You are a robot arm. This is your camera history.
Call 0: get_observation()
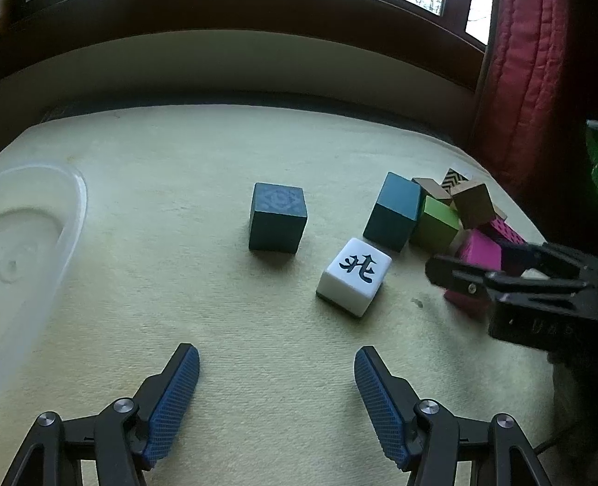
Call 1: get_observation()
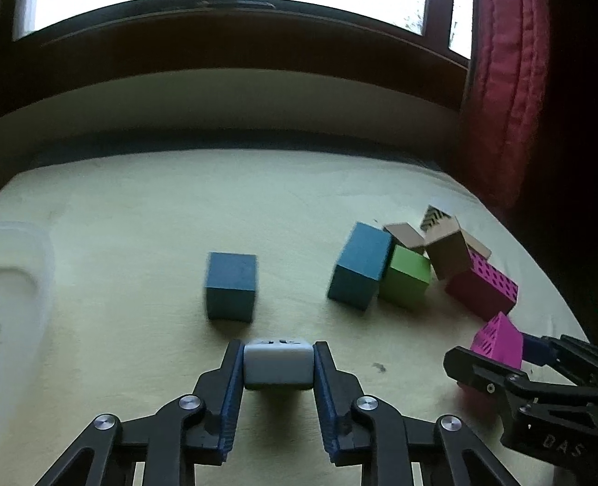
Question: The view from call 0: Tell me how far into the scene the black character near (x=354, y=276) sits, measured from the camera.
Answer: 14.1 centimetres.

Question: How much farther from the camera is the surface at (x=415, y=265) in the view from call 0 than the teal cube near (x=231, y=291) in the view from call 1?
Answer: 4.3 centimetres.

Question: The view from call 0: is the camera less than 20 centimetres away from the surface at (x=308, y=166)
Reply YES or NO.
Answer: NO.

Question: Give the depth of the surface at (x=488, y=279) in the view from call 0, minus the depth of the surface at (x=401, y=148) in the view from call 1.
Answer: -41.6 centimetres.

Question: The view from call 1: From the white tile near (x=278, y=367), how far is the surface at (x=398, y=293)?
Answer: 11.9 centimetres.

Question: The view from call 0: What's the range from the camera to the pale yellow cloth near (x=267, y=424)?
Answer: 9.9 centimetres.

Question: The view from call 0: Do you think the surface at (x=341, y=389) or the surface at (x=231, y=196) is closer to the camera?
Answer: The surface at (x=341, y=389).

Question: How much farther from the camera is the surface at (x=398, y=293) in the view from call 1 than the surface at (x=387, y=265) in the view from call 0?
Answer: 4.0 centimetres.

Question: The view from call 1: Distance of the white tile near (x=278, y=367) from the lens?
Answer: 10.4 centimetres.

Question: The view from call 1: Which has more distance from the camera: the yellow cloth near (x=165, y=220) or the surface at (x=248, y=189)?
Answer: The surface at (x=248, y=189).

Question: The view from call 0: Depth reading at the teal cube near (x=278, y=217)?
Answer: 15.3 centimetres.

